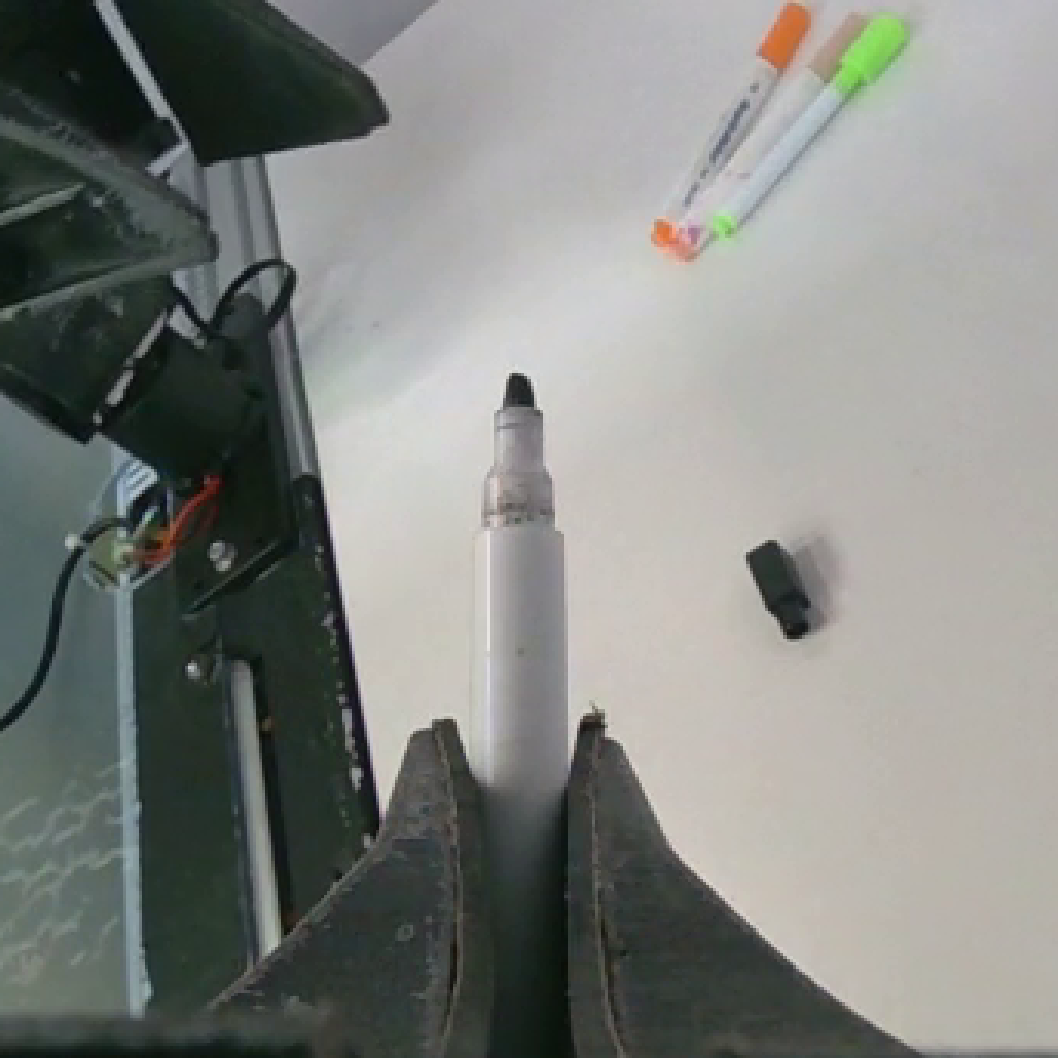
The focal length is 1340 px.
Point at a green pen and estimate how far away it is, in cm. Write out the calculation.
Location: (880, 41)
Opposite edges: (712, 227), (898, 21)
Size in pixels = √((898 - 712)² + (227 - 21)²) = 278 px
Actual size ≈ 10.7 cm
Distance = focal length × actual size / size in pixels = 1340 × 10.7 / 278 = 51.6 cm
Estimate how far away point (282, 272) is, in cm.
72.8
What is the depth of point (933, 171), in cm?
48.5
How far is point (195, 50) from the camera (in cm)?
35.9
